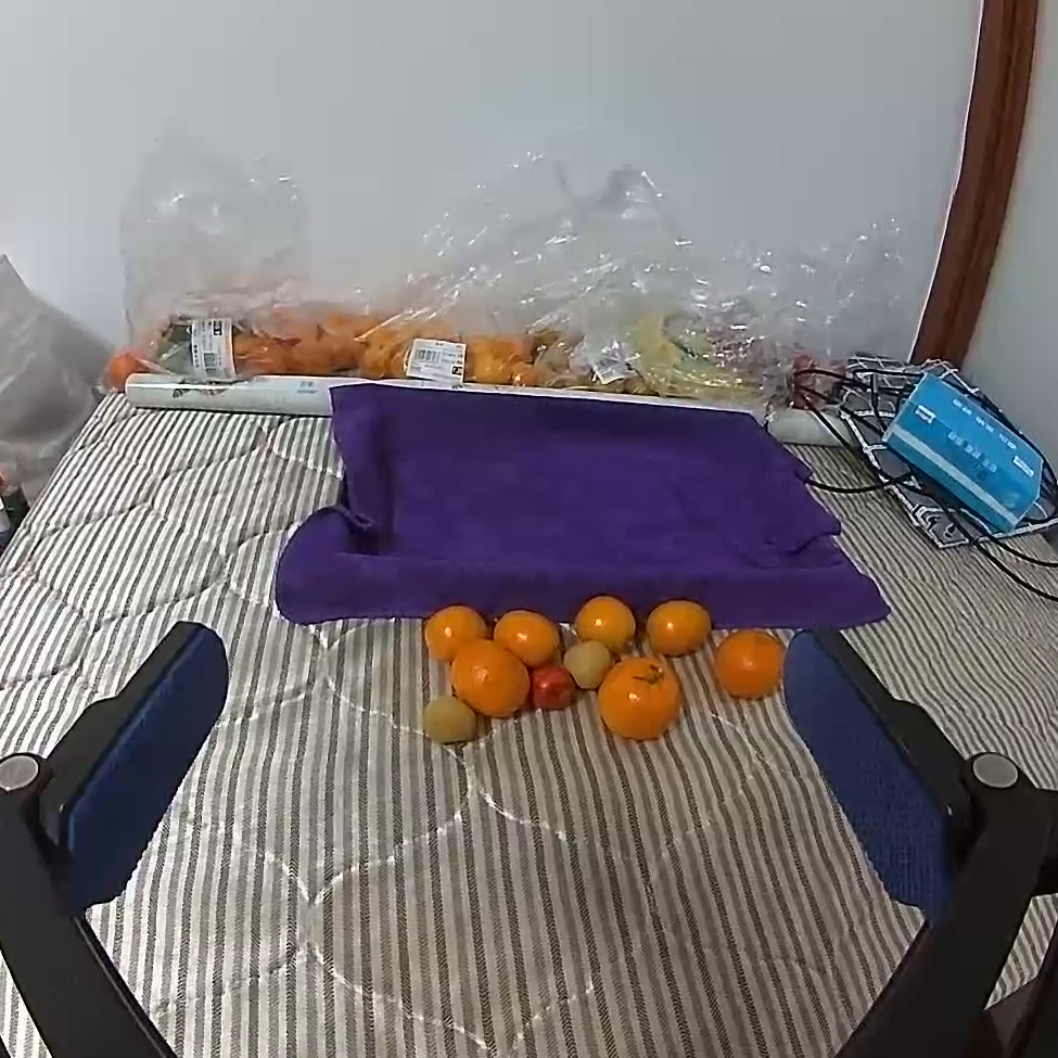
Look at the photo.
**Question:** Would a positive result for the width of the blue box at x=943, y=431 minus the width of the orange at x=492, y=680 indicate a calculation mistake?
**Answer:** No.

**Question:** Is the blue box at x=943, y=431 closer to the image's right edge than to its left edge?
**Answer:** Yes.

